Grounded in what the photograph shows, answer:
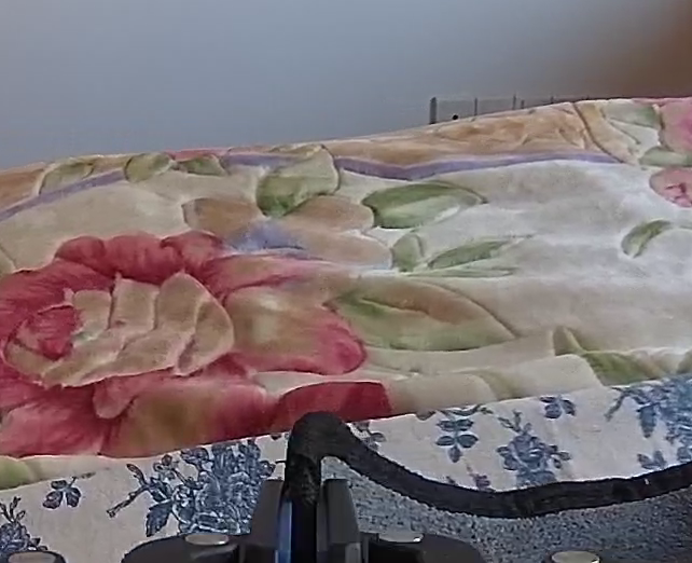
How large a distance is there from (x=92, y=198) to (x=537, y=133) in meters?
0.415

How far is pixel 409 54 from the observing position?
1.469 metres

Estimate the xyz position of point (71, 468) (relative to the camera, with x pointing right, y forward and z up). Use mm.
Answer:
(-124, 343, -85)

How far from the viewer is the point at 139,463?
0.333m

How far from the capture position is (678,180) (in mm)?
692

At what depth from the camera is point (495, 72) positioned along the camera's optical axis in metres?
1.518

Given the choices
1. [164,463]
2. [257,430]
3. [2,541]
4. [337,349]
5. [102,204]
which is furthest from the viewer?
[102,204]

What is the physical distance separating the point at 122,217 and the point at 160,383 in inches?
9.06

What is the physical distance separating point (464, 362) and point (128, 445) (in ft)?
0.624

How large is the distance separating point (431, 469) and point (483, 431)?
0.107ft

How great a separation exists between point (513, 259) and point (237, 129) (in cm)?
98.6

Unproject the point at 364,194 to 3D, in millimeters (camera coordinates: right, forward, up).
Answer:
(16, 654, 71)

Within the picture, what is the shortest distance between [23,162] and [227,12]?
1.525ft

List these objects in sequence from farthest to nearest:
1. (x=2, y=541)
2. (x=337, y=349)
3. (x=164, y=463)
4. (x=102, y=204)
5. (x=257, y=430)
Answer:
1. (x=102, y=204)
2. (x=337, y=349)
3. (x=257, y=430)
4. (x=164, y=463)
5. (x=2, y=541)

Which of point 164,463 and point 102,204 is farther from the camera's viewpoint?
point 102,204

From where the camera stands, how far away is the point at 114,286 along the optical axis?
531 millimetres

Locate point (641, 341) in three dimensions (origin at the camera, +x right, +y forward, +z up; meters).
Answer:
(0.177, 0.456, -0.035)

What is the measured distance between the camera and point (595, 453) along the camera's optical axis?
13.38 inches

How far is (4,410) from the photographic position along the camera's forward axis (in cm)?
40.6

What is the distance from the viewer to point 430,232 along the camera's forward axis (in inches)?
23.76

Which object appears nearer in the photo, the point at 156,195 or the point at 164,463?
the point at 164,463

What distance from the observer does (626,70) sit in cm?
157.3
